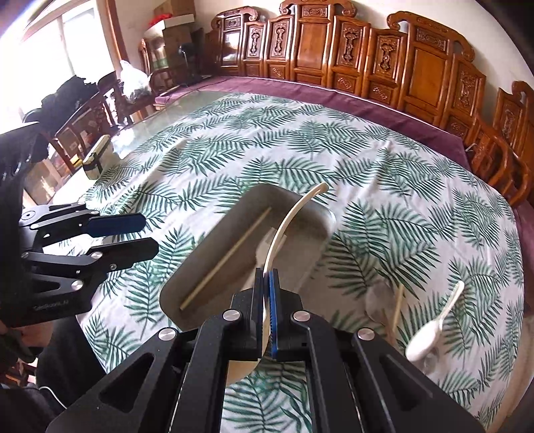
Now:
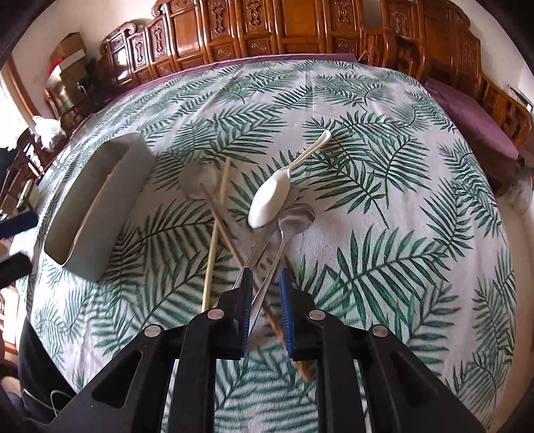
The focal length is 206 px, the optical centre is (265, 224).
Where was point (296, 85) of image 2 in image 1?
[443, 198]
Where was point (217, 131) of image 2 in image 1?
[389, 237]
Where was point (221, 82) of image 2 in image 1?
[375, 149]
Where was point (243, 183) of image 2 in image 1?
[408, 316]
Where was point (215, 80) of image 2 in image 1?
[366, 140]
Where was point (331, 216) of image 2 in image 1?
[444, 359]
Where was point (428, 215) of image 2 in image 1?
[481, 363]
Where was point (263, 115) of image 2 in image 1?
[424, 236]
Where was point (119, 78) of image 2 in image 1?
[224, 59]
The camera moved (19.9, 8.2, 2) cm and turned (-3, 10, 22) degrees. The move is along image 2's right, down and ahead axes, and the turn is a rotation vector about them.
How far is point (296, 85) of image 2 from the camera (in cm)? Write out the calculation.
Match in image 1: (443, 198)
Lens distortion: too large to triangulate
Estimated depth ~ 33.2 cm
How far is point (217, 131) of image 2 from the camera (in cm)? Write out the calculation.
Match in image 1: (389, 237)
Lens distortion: too large to triangulate
Estimated depth ~ 27.6 cm
